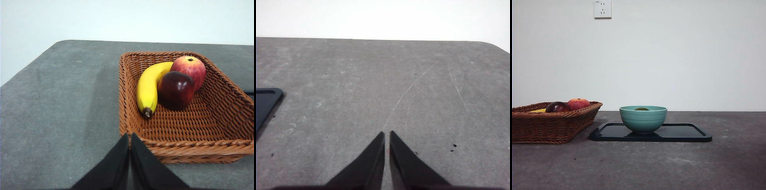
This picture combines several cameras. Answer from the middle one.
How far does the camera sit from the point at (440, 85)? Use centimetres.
~43.2 centimetres
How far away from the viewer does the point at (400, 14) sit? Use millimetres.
~664 millimetres
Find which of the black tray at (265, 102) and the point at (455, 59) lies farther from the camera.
the point at (455, 59)
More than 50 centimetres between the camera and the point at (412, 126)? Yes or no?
no
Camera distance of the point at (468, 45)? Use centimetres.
~71.3 centimetres
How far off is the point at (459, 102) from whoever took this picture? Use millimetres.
~374 millimetres
